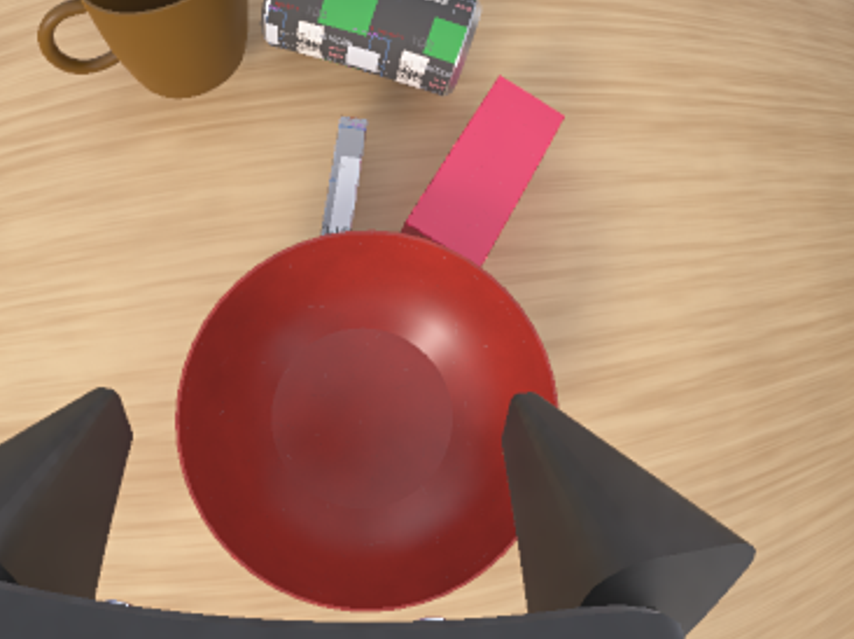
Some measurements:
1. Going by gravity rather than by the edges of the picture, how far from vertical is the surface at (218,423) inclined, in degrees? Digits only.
35
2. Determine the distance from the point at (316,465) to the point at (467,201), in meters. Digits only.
0.162
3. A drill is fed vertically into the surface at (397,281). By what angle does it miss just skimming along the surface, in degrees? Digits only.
36
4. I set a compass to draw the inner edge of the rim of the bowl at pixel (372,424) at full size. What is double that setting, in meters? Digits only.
0.171
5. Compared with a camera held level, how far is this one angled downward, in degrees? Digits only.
77
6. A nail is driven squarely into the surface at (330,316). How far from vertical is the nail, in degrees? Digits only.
37
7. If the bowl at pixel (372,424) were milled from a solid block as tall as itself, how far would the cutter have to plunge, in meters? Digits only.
0.062
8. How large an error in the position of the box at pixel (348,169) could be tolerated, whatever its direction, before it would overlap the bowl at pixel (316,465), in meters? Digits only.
0.008
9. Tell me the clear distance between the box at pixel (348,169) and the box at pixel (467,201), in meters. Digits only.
0.026
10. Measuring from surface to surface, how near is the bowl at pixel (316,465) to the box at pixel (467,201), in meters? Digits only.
0.009
